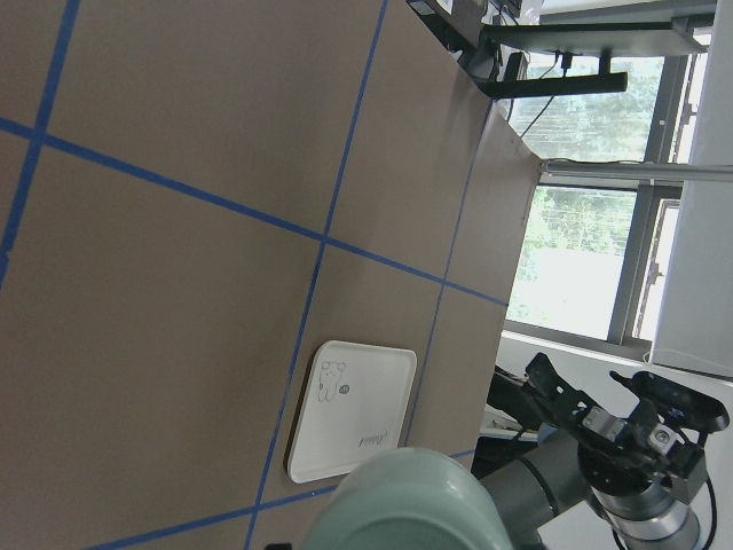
Which one is deeper in the image, the spot at pixel column 228, row 339 or the spot at pixel column 96, row 109?
[1] the spot at pixel column 96, row 109
[2] the spot at pixel column 228, row 339
-> [2] the spot at pixel column 228, row 339
What's the 3D distance the spot at pixel column 511, row 39 to the spot at pixel column 643, row 382?
[1] 167 cm
[2] 352 cm
[3] 38 cm
[4] 80 cm
-> [4] 80 cm
Which is closer: the spot at pixel column 511, row 39, the spot at pixel column 157, row 202?
[1] the spot at pixel column 511, row 39
[2] the spot at pixel column 157, row 202
-> [2] the spot at pixel column 157, row 202
Estimate the camera's range to the spot at pixel column 204, row 144.
[1] 27 cm
[2] 40 cm
[3] 58 cm
-> [3] 58 cm
At what distance from the camera does the spot at pixel column 111, row 481 appear?
[1] 56 cm
[2] 16 cm
[3] 8 cm
[4] 30 cm
-> [1] 56 cm
